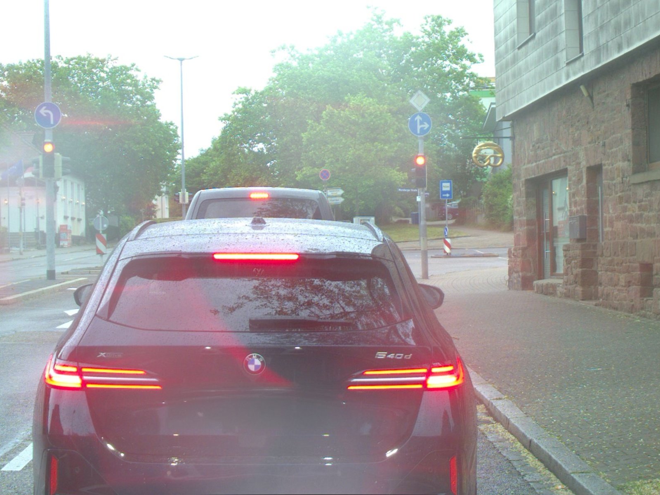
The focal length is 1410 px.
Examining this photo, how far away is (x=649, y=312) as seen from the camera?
1856cm

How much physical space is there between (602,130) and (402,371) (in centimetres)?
1642

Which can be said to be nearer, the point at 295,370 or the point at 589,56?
the point at 295,370

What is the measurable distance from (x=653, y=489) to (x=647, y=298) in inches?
451

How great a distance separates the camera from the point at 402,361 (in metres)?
5.33

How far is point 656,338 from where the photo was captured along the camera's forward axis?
15.8 m

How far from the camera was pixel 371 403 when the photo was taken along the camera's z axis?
532cm

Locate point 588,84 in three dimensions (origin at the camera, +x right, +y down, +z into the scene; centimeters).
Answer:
(404, -253, 2221)

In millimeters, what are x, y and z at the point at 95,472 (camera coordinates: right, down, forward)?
(-870, 830, 5247)

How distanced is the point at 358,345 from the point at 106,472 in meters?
1.05

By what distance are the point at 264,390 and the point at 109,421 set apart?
613 millimetres

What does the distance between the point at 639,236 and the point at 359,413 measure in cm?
1468

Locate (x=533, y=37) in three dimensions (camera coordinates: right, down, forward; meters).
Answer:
(3.61, -3.70, 25.12)

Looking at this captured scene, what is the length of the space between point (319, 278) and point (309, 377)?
0.37 meters

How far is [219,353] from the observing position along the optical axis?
5.27 m

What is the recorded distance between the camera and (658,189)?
18.4 meters

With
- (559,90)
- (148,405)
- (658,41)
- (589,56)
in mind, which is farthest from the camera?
(559,90)

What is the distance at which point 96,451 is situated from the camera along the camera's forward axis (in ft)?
17.3

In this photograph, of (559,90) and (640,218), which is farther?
(559,90)

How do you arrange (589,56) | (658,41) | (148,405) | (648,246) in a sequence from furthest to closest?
1. (589,56)
2. (648,246)
3. (658,41)
4. (148,405)

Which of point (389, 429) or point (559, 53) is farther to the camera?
point (559, 53)

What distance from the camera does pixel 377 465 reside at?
5277 millimetres

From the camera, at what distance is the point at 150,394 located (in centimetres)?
535
